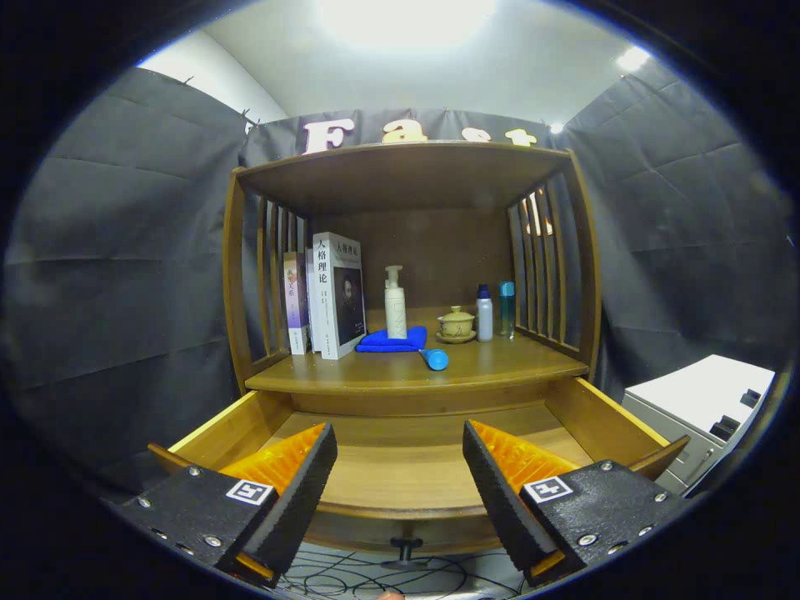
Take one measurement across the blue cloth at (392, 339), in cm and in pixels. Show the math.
True size ≈ 13.8 cm
Edge pixels: (360, 341), (426, 338)
Size in pixels = √((426 − 360)² + (341 − 338)²) = 66 px
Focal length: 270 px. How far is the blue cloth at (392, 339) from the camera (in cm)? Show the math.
Depth = focal length × true size / size in pixels = 270 × 13.8 / 66 = 56.5 cm
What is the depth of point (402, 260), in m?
0.681
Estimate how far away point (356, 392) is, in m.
0.352
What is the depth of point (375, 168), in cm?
38.6
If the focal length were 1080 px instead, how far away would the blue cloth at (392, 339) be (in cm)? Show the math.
Depth = focal length × true size / size in pixels = 1080 × 13.8 / 66 = 225.8 cm
